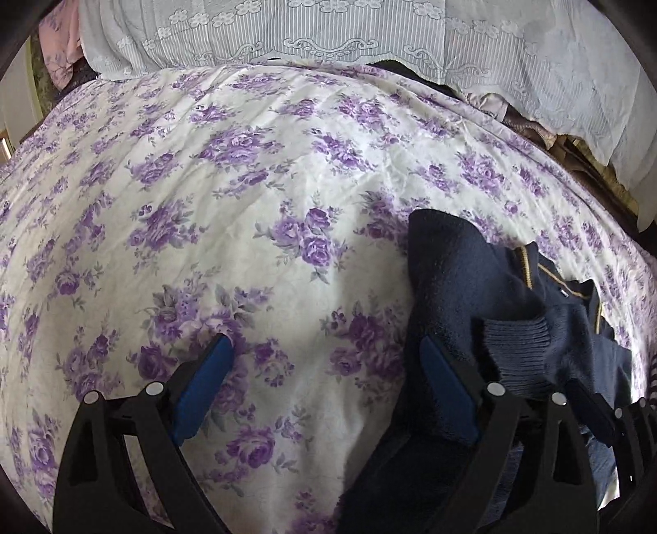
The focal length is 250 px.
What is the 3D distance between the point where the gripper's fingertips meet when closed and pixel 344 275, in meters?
0.04

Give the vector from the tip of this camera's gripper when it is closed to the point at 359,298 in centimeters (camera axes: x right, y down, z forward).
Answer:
(2.0, -1.8, 1.5)

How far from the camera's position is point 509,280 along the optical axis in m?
0.15

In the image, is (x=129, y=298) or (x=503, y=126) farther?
(x=503, y=126)

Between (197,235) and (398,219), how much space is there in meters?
0.14

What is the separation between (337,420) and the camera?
0.11 m

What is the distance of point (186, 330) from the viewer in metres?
0.10

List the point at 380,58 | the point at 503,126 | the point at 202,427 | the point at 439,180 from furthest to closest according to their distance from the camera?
the point at 380,58 > the point at 503,126 > the point at 439,180 > the point at 202,427

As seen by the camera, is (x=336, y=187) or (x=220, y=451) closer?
(x=220, y=451)

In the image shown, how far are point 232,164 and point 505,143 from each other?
36.4cm

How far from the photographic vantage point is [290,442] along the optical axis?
96 millimetres

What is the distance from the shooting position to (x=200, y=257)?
0.416ft

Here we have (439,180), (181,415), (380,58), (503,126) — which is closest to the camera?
(181,415)

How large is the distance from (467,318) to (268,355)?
0.10m

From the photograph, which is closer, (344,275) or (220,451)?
(220,451)

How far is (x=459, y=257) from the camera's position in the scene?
0.432 feet

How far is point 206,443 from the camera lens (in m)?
0.08

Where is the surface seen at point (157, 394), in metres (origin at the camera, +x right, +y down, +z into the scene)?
(-0.056, 0.042, 0.063)

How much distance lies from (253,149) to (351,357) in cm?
17.4

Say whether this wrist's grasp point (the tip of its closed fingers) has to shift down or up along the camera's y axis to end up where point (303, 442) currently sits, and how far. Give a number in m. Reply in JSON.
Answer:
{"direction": "down", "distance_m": 0.046}

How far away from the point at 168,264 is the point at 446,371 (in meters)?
0.15

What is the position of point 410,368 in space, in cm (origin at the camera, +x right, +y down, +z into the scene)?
(4.1, 4.8, 11.1)

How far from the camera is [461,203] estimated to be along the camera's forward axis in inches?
8.46

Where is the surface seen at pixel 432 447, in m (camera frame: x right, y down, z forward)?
(0.050, 0.084, 0.089)

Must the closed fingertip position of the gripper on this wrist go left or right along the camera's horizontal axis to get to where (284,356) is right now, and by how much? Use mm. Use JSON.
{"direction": "left", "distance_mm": 19}

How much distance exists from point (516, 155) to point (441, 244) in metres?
0.28

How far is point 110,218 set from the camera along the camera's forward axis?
0.14 m
